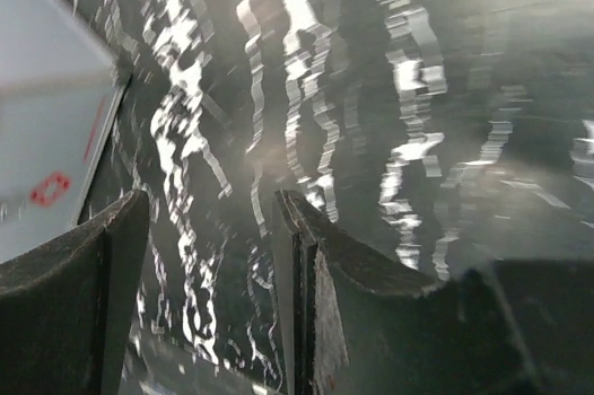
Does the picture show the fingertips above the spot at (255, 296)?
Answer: Yes.
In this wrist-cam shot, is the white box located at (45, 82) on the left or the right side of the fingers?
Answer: Pretty sure it's left.
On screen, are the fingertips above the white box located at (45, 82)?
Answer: No.
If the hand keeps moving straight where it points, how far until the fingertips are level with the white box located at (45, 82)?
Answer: 15.0 centimetres or so.
